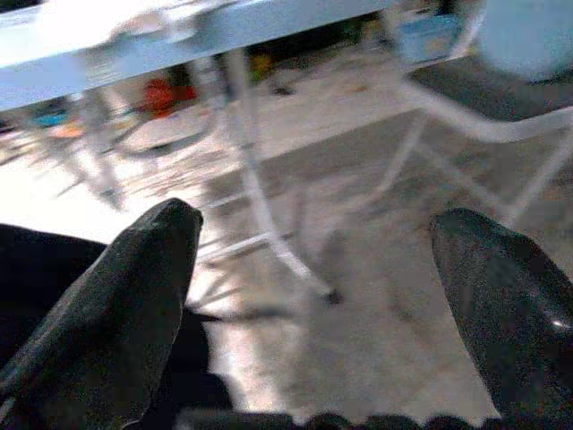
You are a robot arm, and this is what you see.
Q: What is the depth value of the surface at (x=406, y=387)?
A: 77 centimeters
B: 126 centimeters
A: A
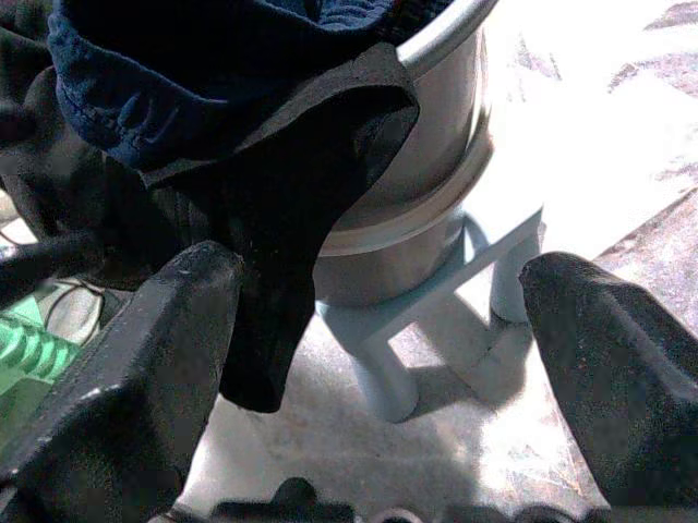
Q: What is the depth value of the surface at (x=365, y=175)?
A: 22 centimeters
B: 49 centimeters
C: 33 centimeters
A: A
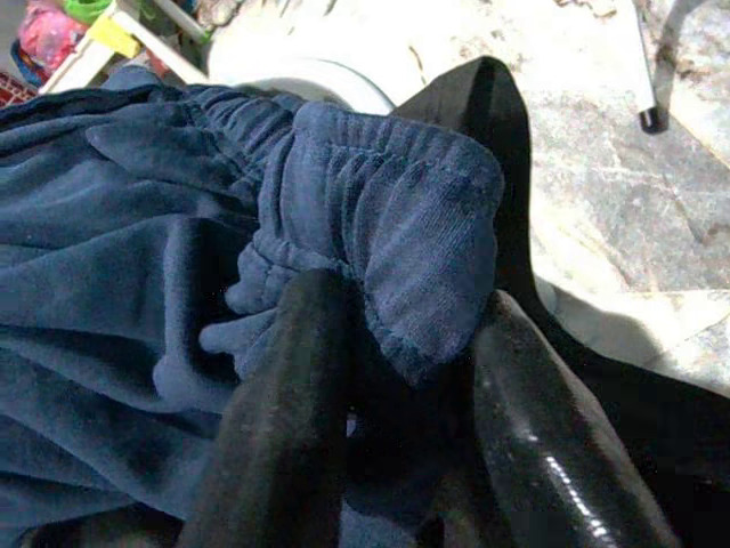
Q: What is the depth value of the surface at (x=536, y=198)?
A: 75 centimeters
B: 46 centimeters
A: A
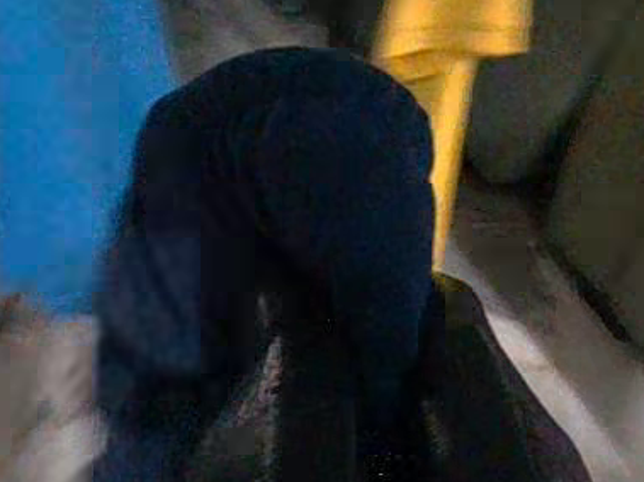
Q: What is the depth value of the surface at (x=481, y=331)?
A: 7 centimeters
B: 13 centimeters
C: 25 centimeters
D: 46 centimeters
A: A
